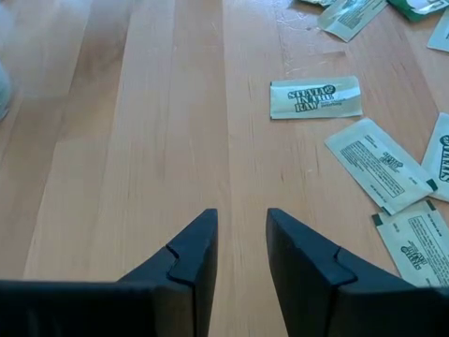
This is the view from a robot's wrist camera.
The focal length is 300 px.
Along whichever side is longest, how long is the green-and-white sachet @ 311,97? Round it. Answer: around 6 cm
